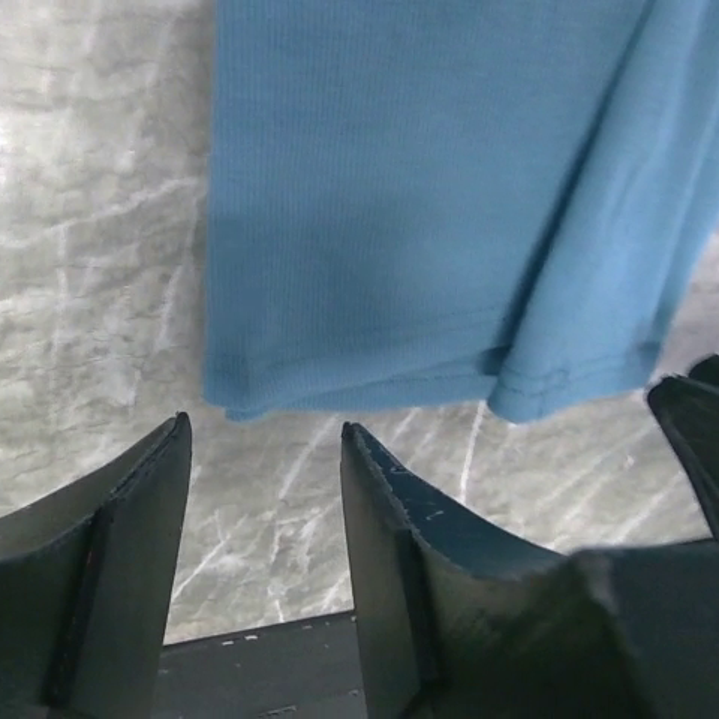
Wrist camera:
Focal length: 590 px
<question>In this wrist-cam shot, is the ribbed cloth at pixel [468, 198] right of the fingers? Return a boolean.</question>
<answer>True</answer>
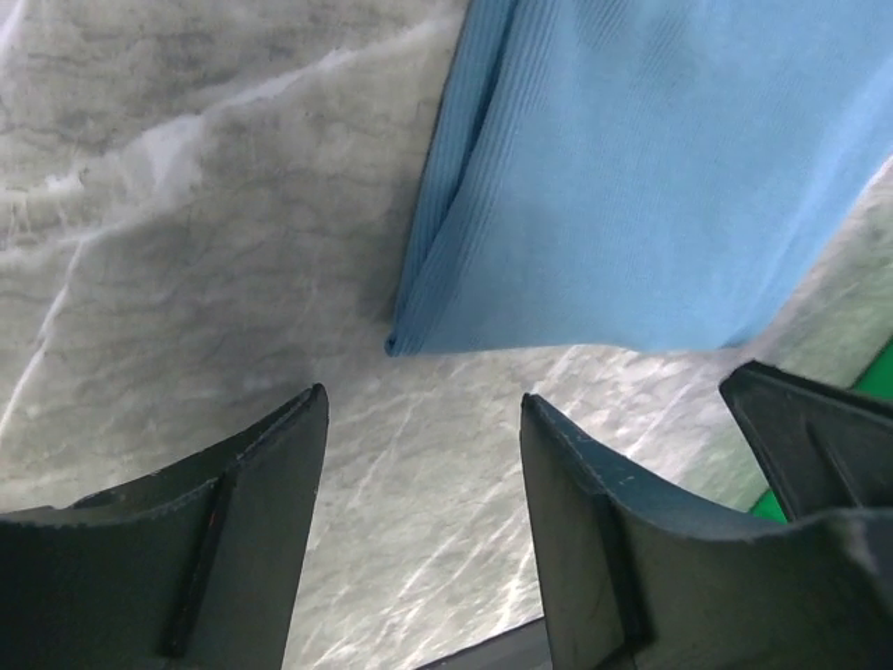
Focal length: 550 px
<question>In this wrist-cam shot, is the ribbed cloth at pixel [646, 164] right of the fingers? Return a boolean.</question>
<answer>True</answer>
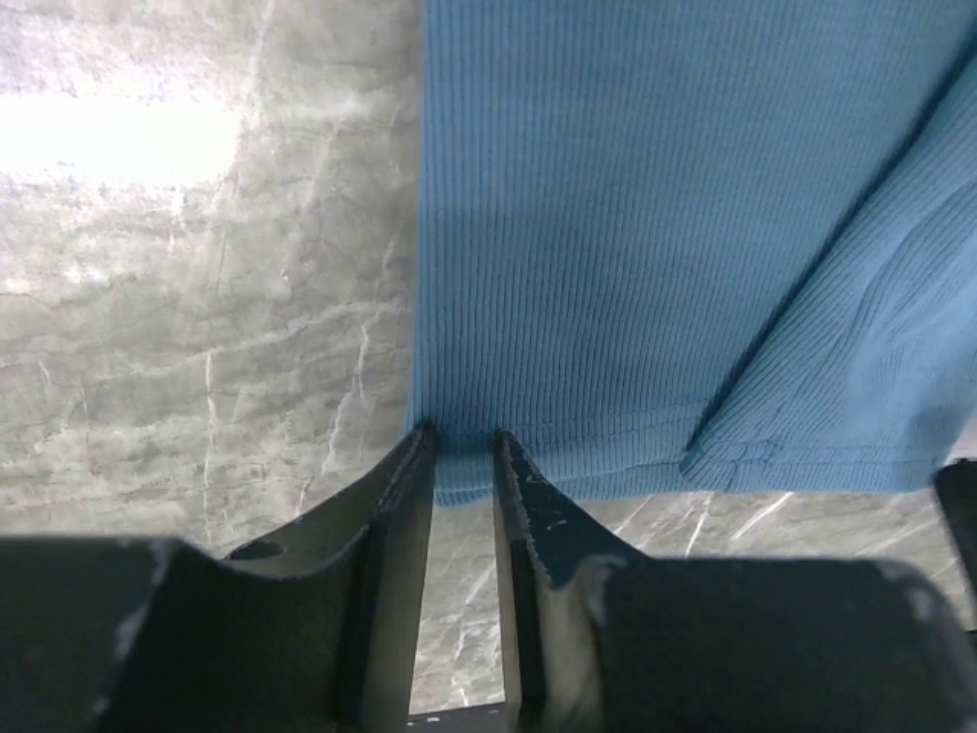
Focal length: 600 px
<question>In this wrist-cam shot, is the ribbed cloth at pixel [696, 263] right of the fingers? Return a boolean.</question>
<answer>True</answer>
